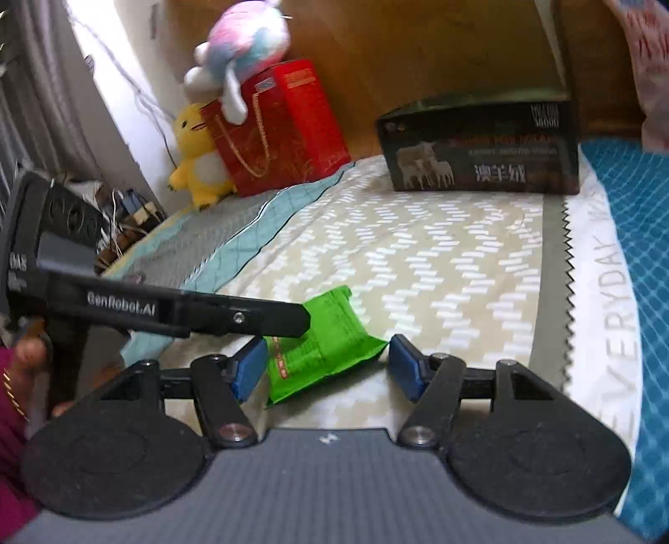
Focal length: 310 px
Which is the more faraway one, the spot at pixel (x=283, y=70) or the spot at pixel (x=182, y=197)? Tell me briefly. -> The spot at pixel (x=182, y=197), I'd say.
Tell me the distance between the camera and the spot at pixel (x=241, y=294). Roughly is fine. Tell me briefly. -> Approximately 26 centimetres.
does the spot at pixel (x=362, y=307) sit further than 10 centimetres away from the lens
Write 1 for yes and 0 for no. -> 1
